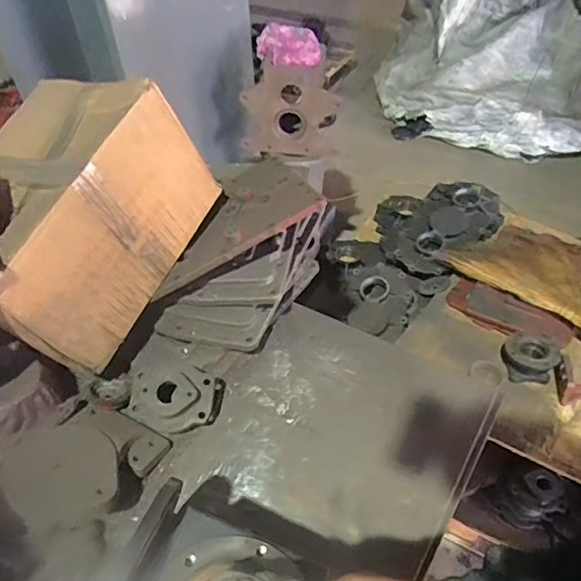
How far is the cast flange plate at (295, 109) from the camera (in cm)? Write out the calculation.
Edges: (288, 66), (288, 157)
Physical size ≈ 23.0 cm
Size in the image = 157 - 66 = 91 px
Focal length ≈ 530 px
Distance = focal length * physical size / size in the image = 530 * 23.0 / 91 = 134.0 cm
